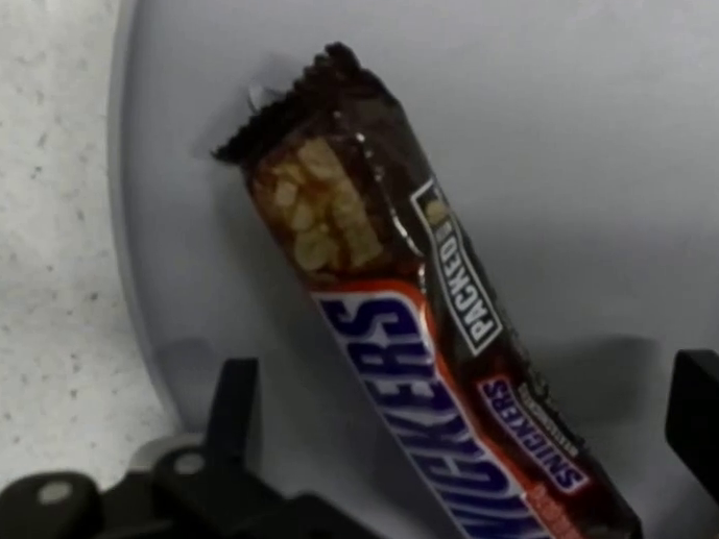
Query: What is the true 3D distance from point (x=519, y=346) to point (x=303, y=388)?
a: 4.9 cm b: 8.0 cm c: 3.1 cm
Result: a
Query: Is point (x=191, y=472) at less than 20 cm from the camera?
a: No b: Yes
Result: b
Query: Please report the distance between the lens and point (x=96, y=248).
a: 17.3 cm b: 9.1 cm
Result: a
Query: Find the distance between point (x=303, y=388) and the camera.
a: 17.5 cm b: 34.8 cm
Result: a
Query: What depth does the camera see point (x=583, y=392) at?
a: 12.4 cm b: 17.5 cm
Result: b
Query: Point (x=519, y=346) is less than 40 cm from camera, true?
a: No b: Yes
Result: b
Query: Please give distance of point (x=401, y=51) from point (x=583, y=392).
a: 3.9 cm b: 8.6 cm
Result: b
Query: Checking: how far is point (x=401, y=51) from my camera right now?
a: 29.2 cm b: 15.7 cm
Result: b
